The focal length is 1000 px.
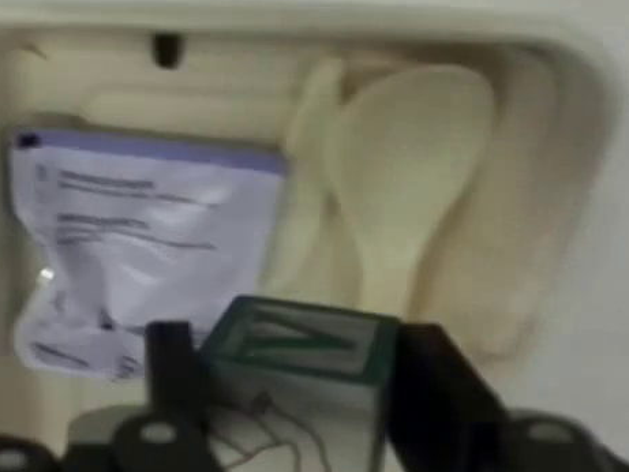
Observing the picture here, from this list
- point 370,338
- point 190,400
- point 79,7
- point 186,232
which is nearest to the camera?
point 190,400

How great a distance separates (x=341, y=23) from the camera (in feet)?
0.71

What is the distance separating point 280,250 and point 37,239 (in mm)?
59

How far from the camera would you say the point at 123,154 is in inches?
8.85

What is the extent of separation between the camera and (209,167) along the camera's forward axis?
0.23m

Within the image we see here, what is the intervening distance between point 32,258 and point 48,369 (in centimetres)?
3.7

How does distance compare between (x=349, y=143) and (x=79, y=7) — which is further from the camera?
(x=349, y=143)

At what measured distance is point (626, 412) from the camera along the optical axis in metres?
0.31

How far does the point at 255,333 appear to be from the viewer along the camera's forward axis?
0.16 m

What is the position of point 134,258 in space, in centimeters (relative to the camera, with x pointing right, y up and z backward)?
(-4.3, -0.5, -23.7)

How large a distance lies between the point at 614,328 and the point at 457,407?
0.529 feet

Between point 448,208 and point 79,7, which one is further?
point 448,208

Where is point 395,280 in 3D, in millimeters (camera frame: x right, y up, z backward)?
(19, -11, -261)

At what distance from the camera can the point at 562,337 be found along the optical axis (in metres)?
0.29

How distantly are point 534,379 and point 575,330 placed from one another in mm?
21

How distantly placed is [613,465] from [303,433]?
4.5 centimetres

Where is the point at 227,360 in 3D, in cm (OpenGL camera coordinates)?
(-1.3, -1.9, -15.5)

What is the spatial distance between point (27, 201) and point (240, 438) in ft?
0.33

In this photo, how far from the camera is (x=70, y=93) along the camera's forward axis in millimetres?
223

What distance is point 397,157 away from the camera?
9.35 inches

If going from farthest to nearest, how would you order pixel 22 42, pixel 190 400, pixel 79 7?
pixel 22 42, pixel 79 7, pixel 190 400

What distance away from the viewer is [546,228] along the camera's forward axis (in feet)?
0.77
